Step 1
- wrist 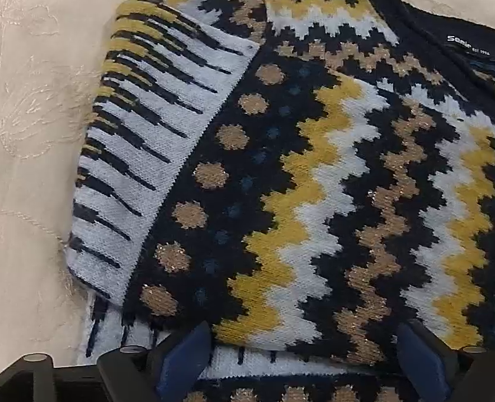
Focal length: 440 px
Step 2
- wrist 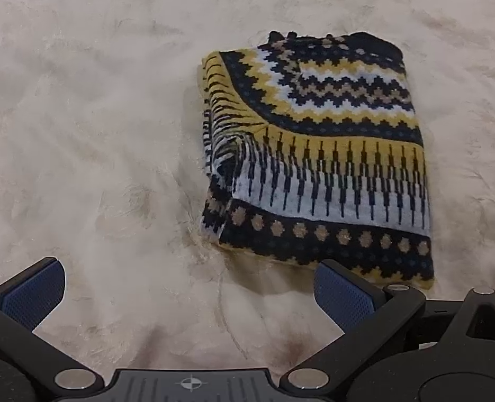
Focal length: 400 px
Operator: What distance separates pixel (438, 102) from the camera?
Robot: From the lens, pixel (438, 102) is about 17.4 inches away.
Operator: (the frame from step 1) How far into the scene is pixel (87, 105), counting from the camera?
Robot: Pixel (87, 105) has a depth from the camera of 7.1 inches.
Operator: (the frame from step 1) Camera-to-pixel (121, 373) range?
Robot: The range from the camera to pixel (121, 373) is 3.5 inches.
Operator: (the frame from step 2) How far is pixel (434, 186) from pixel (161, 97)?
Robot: Measured point to point, pixel (434, 186) and pixel (161, 97) are 12.0 inches apart.
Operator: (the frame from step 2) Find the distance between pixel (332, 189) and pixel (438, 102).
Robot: The estimated distance from pixel (438, 102) to pixel (332, 189) is 9.4 inches.
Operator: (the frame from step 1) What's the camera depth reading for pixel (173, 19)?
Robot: The range from the camera to pixel (173, 19) is 7.7 inches.
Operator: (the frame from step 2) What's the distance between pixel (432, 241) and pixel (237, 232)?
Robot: distance from pixel (432, 241) to pixel (237, 232) is roughly 7.7 inches
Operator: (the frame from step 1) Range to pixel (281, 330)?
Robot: Measured from the camera, pixel (281, 330) is 5.6 inches away.
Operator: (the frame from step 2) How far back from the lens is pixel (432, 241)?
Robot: From the lens, pixel (432, 241) is about 13.8 inches away.
